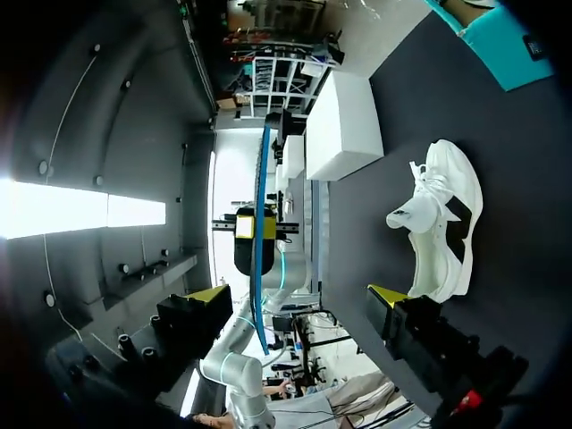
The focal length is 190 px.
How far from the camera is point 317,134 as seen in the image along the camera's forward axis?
0.654 m

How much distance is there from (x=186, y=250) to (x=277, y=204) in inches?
112.13

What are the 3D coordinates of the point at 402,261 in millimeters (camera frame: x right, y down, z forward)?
(263, 106, 419)

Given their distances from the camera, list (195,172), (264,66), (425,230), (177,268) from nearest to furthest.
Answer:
(425,230), (264,66), (177,268), (195,172)

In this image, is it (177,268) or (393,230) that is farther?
(177,268)

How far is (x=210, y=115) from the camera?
4209 millimetres

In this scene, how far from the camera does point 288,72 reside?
311.2 cm

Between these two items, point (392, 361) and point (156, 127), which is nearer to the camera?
point (392, 361)

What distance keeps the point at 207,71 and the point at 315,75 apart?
8.248ft

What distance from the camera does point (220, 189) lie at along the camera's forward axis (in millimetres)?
4479

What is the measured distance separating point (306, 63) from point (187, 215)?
4444 millimetres

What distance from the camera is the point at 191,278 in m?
4.415

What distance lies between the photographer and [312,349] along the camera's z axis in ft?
13.407

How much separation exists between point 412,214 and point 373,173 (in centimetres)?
36.7

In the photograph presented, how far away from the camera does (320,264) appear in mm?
1194

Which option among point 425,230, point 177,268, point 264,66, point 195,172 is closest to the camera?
point 425,230

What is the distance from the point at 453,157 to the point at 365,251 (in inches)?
17.42

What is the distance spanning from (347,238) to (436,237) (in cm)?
54.2

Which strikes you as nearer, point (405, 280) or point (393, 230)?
point (405, 280)

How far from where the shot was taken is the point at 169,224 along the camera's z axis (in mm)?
3652

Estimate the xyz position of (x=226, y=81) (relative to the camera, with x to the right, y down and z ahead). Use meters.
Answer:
(-1.336, -2.532, 2.557)

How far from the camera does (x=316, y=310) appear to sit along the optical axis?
2.119 metres

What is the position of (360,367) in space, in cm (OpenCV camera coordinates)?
(82.3, 199.1, 184.8)
